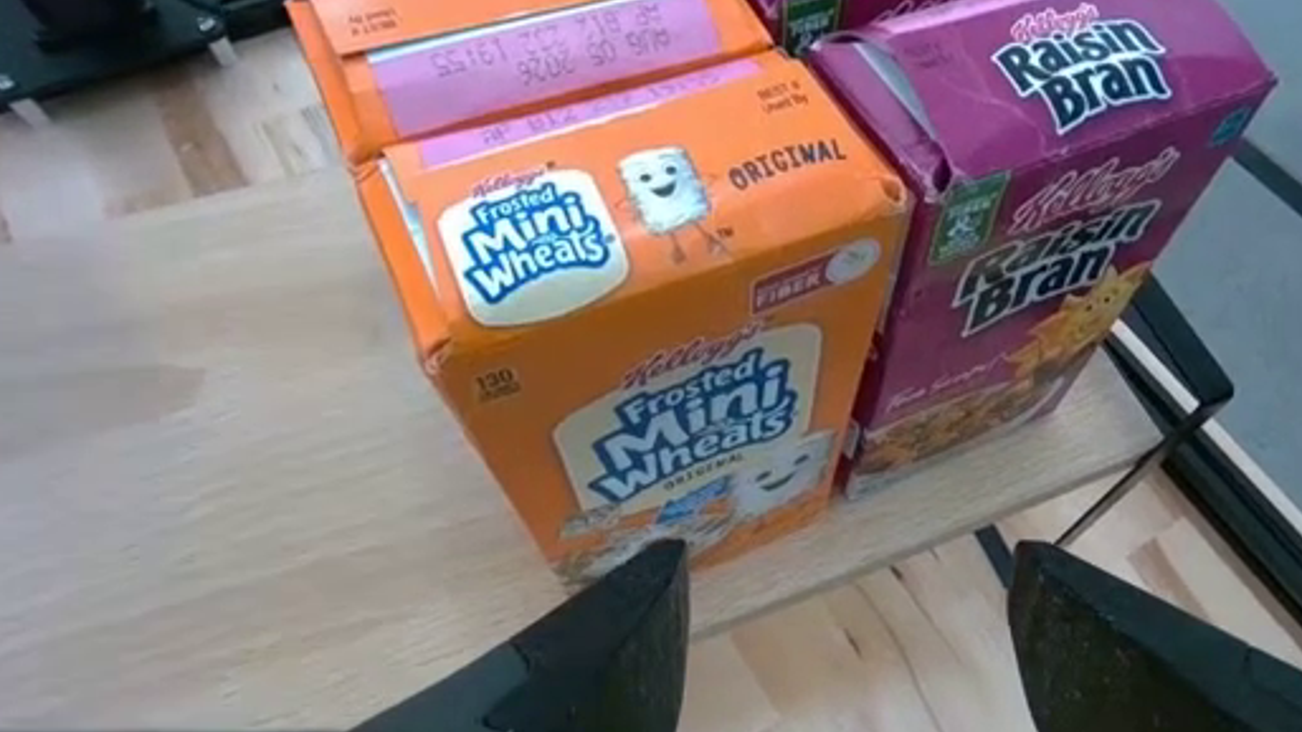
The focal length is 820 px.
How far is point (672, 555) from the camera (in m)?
0.099
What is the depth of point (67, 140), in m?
0.472
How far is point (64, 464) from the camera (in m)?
0.222
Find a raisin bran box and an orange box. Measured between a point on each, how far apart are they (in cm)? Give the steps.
Raisin bran box: at (1057, 100), depth ≈ 13.6 cm
Orange box: at (642, 257), depth ≈ 11.4 cm
Gap across the image ≈ 7.2 cm
Depth gap = 13.6 - 11.4 = 2.2 cm
Distance = √(gap across the image² + depth gap²) = √(7.2² + 2.2²) = 7.5 cm
